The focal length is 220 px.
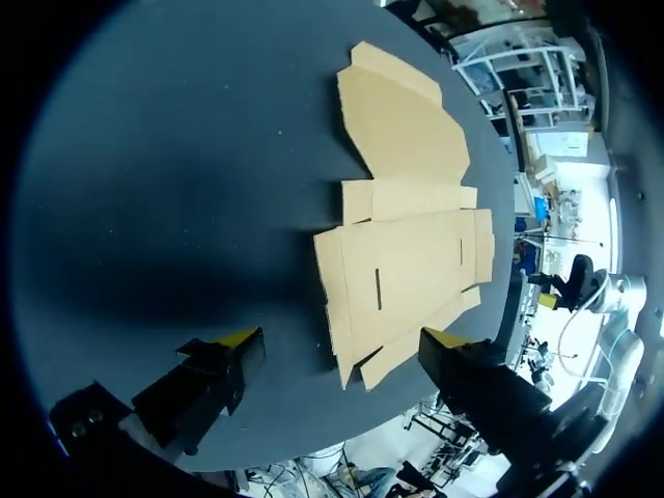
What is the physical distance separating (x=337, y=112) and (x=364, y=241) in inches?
4.87

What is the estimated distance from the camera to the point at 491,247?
1.108 ft

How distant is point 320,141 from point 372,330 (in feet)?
0.62

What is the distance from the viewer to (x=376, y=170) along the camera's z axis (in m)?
0.20

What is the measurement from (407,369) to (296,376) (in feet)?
0.57

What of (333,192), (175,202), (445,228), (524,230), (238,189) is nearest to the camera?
(175,202)

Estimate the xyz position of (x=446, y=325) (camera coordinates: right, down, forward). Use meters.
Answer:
(0.171, 0.111, 0.314)

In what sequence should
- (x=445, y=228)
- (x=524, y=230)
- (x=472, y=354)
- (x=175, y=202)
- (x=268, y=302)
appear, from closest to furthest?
(x=472, y=354), (x=175, y=202), (x=268, y=302), (x=445, y=228), (x=524, y=230)

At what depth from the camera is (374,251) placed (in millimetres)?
207

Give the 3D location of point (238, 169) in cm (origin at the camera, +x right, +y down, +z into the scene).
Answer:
(-7.1, -6.0, 13.0)

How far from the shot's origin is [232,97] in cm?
11.6

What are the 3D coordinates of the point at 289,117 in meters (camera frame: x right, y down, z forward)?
(-0.041, -0.110, 0.145)

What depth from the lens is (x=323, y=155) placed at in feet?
0.55

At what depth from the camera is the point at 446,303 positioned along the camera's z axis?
308 mm

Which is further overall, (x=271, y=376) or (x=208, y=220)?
(x=271, y=376)

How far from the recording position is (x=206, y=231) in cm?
12.4

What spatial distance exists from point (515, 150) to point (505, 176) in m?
0.82

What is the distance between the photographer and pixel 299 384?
0.572ft

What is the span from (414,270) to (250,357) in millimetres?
208

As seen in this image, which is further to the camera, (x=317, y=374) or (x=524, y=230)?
(x=524, y=230)

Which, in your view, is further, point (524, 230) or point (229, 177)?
point (524, 230)

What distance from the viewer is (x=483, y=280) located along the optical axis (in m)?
0.34

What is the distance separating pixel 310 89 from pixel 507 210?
2.174ft
